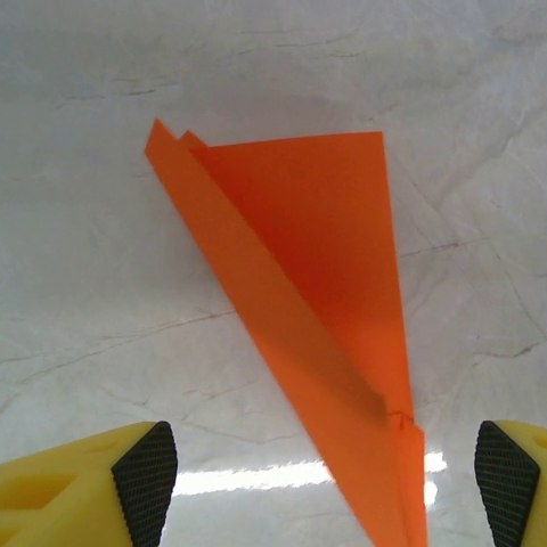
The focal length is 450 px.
[INFO] depth reading for the orange paper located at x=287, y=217: 162mm
[INFO] wrist frame vert delta from the gripper axis to the orange paper: 20mm up
[INFO] L/R offset from the jaws to the orange paper: 12mm to the left
